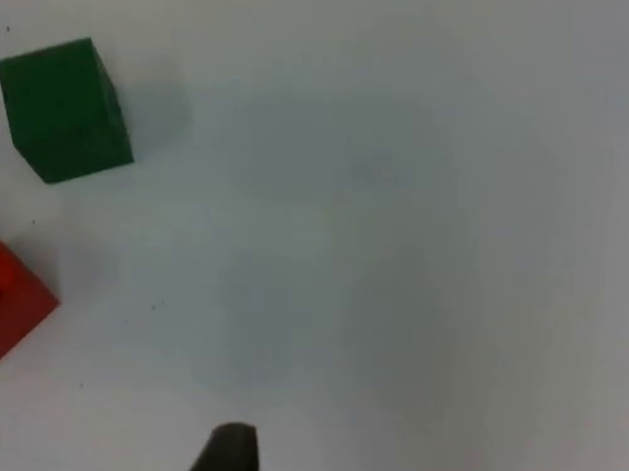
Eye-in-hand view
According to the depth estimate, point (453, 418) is 38 centimeters from the camera.
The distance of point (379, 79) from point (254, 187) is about 10 centimeters.
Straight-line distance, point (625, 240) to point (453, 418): 13 centimeters.
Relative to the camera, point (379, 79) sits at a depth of 45 centimeters.
